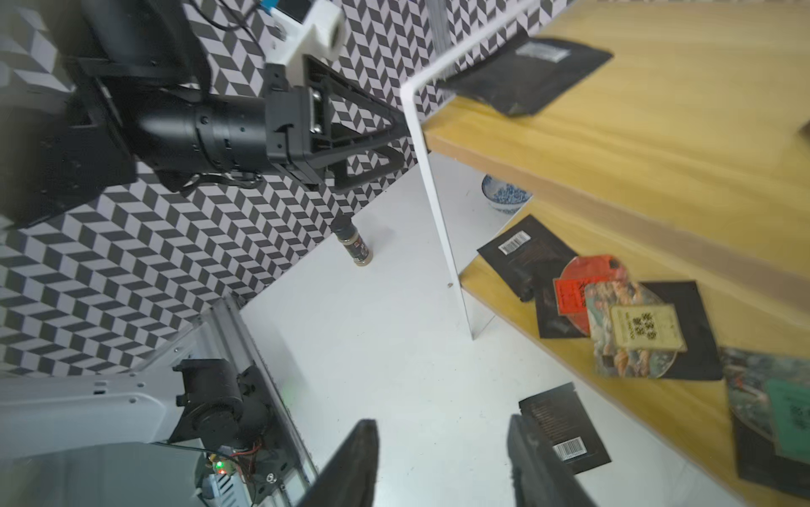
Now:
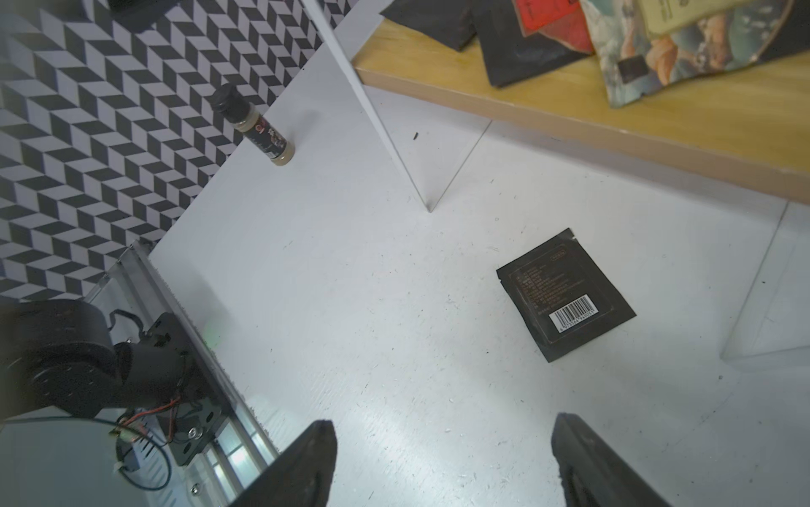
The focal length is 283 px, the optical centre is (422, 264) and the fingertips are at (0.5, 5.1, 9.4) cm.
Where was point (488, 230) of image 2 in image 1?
[514, 366]
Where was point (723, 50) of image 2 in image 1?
[646, 367]
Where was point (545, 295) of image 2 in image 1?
[551, 430]
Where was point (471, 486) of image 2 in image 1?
out of view
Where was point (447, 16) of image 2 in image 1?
[518, 276]
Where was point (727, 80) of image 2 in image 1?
[649, 381]
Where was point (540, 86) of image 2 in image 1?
[563, 344]
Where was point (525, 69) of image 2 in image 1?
[557, 333]
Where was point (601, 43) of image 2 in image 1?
[595, 340]
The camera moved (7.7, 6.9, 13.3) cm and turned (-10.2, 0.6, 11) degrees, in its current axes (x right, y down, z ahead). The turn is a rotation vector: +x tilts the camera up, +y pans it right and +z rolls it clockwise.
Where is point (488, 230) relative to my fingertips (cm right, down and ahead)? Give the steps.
Same point in image 1: (514, 366)
Lens distortion: small, but non-square pixels can throw off triangulation
Estimated depth ≈ 29.1 cm
Right of the camera ≈ 6.7 cm
Down from the camera ≈ -3.3 cm
Offset = (right, down, depth) - fingertips = (6.7, -3.3, 29.1) - (0.5, 5.1, 9.4) = (6.2, -8.4, 19.7) cm
Between the fingers? no
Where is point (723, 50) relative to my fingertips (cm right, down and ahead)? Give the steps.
Same point in image 1: (646, 367)
Lens distortion: small, but non-square pixels can throw off triangulation
Estimated depth ≈ 10.4 cm
Right of the camera ≈ 11.0 cm
Down from the camera ≈ -7.4 cm
Offset = (right, down, depth) - fingertips = (11.0, -7.4, 10.4) - (0.5, 5.1, 9.4) = (10.5, -12.5, 1.0) cm
Between the fingers? no
